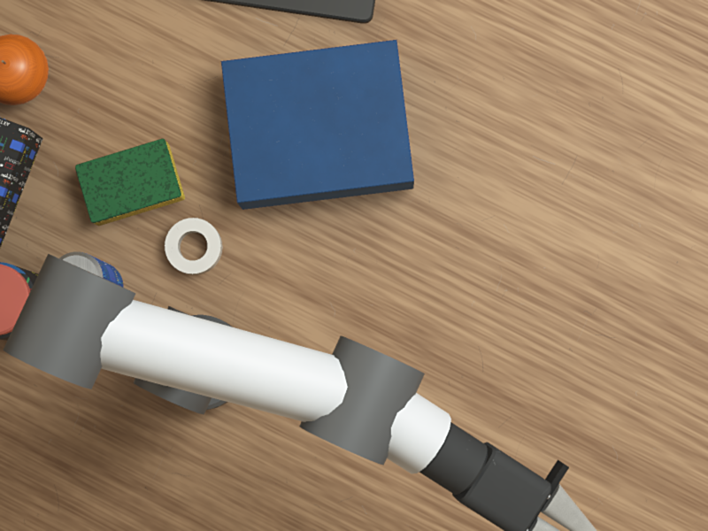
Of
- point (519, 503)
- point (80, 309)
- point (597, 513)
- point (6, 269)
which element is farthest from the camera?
point (597, 513)

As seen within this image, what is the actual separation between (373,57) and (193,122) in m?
0.21

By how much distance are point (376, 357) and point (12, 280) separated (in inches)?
18.47

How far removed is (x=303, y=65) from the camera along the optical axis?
1.71 meters

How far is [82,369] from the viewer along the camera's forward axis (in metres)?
1.26

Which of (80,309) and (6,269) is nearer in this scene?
(80,309)

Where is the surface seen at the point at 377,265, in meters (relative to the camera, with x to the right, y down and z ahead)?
(0.025, 0.000, 1.755)

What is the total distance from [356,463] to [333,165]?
31.8 cm

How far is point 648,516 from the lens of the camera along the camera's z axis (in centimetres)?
172.7

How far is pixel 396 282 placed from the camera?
175.3 cm

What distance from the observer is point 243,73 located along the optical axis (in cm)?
170.9

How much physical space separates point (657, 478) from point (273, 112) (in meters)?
0.56

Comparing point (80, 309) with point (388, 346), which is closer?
point (80, 309)

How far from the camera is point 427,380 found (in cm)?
174.4

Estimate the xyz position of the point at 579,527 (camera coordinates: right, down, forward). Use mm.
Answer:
(192, 223, 1392)

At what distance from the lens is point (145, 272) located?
1760mm

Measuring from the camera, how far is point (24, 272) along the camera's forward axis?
164.3 centimetres

